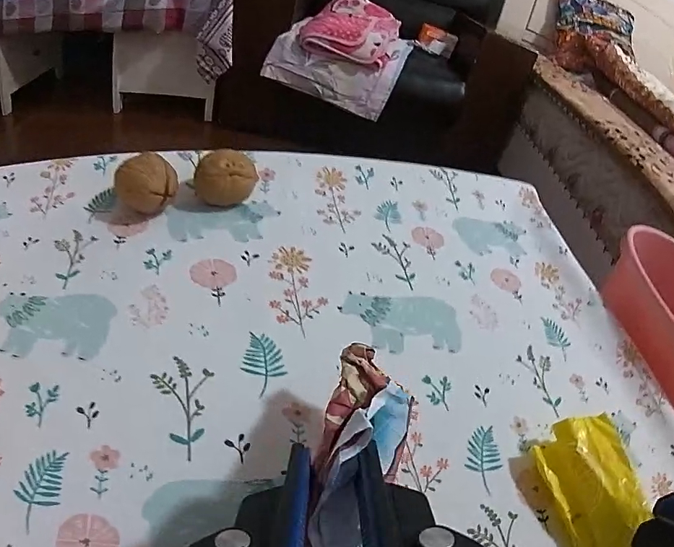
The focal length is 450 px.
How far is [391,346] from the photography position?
0.688ft

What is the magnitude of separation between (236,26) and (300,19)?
209 mm

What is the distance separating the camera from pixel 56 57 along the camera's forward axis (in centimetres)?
152.9

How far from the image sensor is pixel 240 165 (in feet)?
0.807

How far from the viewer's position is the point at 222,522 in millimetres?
130

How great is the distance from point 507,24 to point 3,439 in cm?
201.0

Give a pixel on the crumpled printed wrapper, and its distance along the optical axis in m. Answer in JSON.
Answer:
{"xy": [358, 419], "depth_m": 0.124}

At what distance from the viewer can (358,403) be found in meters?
0.132

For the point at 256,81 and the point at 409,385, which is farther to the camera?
the point at 256,81

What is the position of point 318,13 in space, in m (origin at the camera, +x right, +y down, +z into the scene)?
(-0.057, -0.867, 1.293)

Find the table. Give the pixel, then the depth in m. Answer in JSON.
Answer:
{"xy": [51, 260], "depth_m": 0.198}

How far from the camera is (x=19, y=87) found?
135.4 cm

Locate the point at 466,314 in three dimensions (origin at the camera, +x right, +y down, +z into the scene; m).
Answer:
(0.072, 0.022, 0.240)

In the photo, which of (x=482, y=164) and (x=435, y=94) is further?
(x=482, y=164)

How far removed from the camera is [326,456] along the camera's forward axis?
12.1 cm

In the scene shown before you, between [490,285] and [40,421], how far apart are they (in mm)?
250

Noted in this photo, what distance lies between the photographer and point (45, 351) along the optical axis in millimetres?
161

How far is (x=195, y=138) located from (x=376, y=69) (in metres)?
0.597

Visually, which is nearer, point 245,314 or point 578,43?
point 245,314
